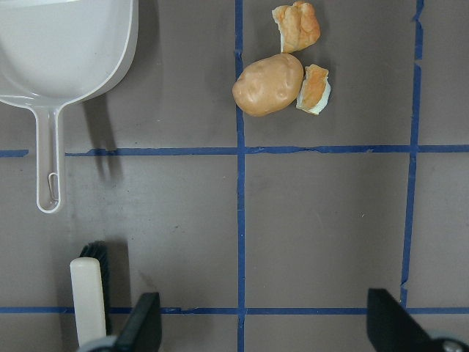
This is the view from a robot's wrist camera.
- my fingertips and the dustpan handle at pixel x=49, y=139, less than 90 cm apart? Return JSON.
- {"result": true}
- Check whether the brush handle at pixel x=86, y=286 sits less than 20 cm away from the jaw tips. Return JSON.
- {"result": false}
